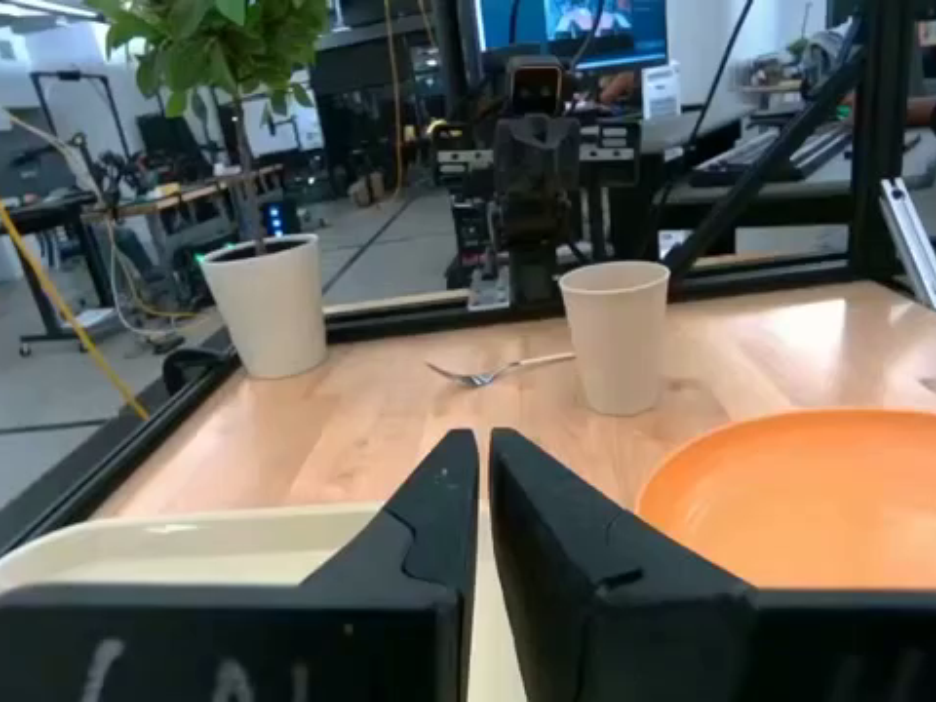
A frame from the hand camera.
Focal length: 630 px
Query: If you stood opposite the camera facing the lens, which side is the cup on, left or right?
Result: Left.
Query: With the gripper at the image centre, which of its sides is more likely to bump the cup, right or left?
Result: Right.
